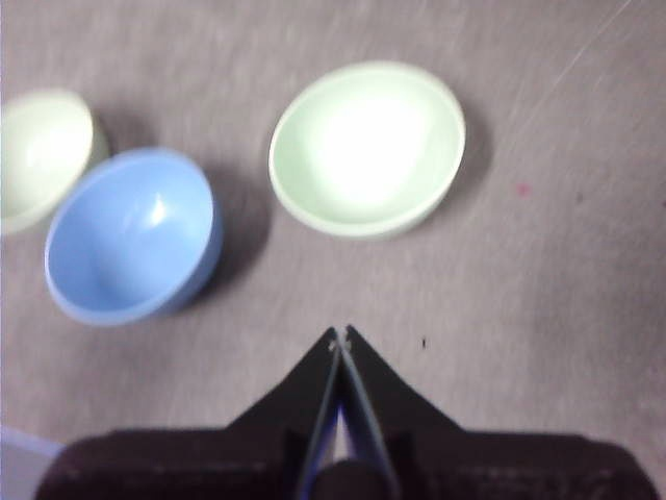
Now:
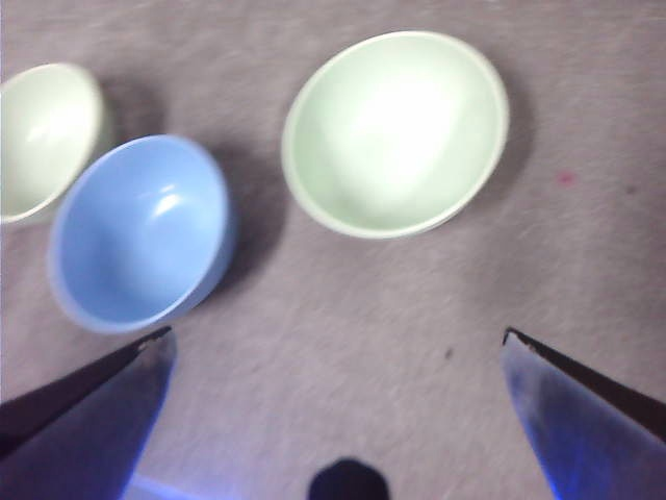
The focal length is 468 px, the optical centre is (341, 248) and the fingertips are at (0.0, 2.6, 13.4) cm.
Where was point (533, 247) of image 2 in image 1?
[497, 248]
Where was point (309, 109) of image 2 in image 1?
[292, 130]
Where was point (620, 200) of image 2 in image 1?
[571, 207]
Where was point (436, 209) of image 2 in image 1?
[409, 211]
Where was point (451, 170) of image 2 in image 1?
[420, 182]
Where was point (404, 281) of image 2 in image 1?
[381, 280]
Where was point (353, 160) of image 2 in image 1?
[332, 175]
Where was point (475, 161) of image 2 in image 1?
[441, 172]
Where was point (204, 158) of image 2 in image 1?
[194, 172]
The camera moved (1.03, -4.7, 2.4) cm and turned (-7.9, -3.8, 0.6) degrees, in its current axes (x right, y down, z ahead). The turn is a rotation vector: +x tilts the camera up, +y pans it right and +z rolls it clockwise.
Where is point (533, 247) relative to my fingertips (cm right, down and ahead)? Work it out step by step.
Same point in image 1: (497, 248)
Lens distortion: small
With the camera's turn undone = (497, 248) rotated by (7.9, 3.8, -0.6) degrees = (534, 180)
Disparity in y = 180 - 247 = -67 px
Pixels from centre = 180 - 248 = -68 px
Depth = (focal length × move down - pixels from centre × move ahead) / disparity = (468 × (-4.7) - (-68) × 2.4) / (-67) = (-2199.6 - (-163.2)) / (-67) = -2036.4 / (-67) = 30.4 cm
Right of the camera = (x - centre x) × depth / focal length = (533 - 341) × 30.4 / 468 = 12.5 cm
Down from the camera = (y - centre y) × depth / focal length = (247 - 248) × 30.4 / 468 = -0.1 cm
From the fingertips = (right, down, depth) - fingertips = (12.5, -0.1, 30.4) - (0.0, 2.6, 13.4) = (12.5, -2.7, 17.0) cm
If I closed now, would that point be between the fingertips? no
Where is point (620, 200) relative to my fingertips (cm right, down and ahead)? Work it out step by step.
Same point in image 1: (571, 207)
Lens distortion: small
With the camera's turn undone = (571, 207) rotated by (7.9, 3.8, -0.6) degrees = (616, 135)
Disparity in y = 135 - 200 = -65 px
Pixels from centre = 135 - 248 = -113 px
Depth = (focal length × move down - pixels from centre × move ahead) / disparity = (468 × (-4.7) - (-113) × 2.4) / (-65) = (-2199.6 - (-271.2)) / (-65) = -1928.4 / (-65) = 29.7 cm
Right of the camera = (x - centre x) × depth / focal length = (620 - 341) × 29.7 / 468 = 17.7 cm
Down from the camera = (y - centre y) × depth / focal length = (200 - 248) × 29.7 / 468 = -3.0 cm
From the fingertips = (right, down, depth) - fingertips = (17.7, -3.0, 29.7) - (0.0, 2.6, 13.4) = (17.7, -5.6, 16.3) cm
If I closed now, would that point be between the fingertips? no
